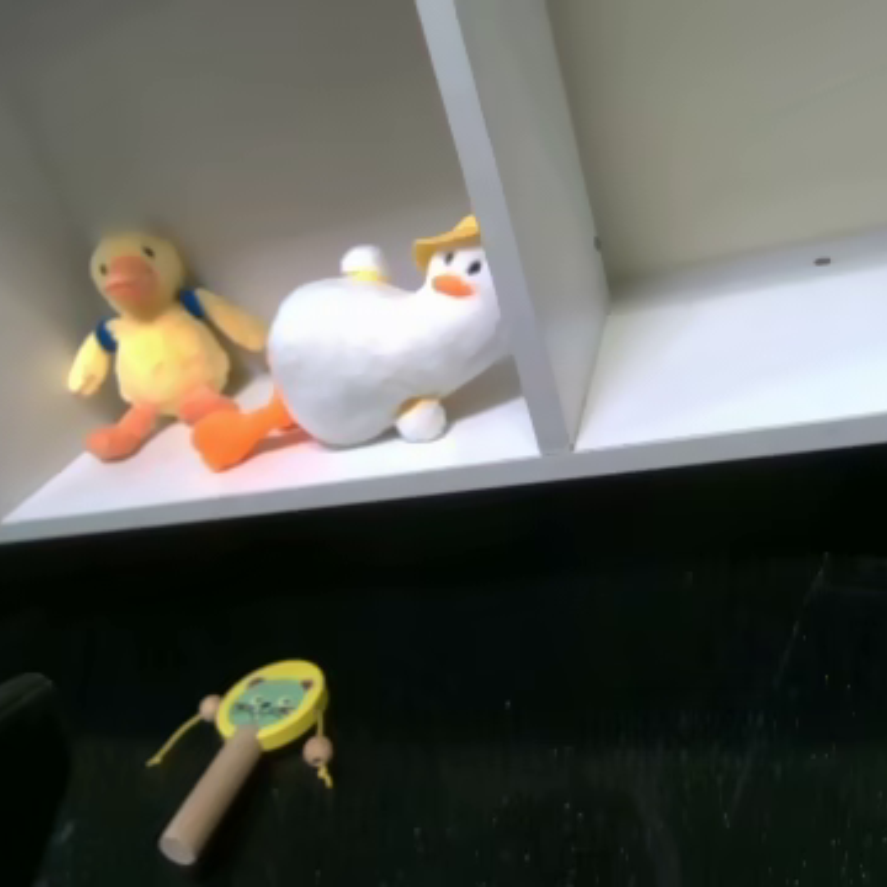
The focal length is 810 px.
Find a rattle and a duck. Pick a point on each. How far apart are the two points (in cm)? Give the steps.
Rattle: pixel (267, 710), depth ≈ 34.4 cm
Duck: pixel (375, 346), depth ≈ 34.6 cm
Offset in the image plane ≈ 16.3 cm
Depth offset = 34.6 − 34.4 = 0.2 cm
Distance = √(offset in the image plane² + depth offset²) = √(16.3² + 0.2²) = 16.3 cm
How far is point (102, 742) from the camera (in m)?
0.386
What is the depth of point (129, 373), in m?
0.472
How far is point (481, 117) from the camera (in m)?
0.262
